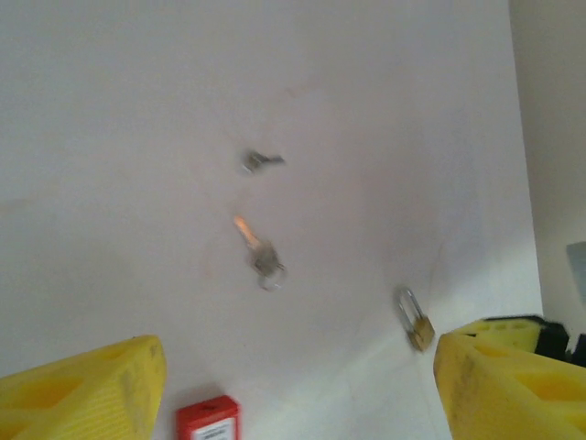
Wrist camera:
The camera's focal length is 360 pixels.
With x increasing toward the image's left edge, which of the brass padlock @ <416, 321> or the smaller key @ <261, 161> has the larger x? the smaller key
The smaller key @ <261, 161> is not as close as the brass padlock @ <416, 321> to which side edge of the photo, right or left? right
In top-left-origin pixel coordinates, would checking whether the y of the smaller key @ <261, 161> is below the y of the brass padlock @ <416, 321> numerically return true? yes
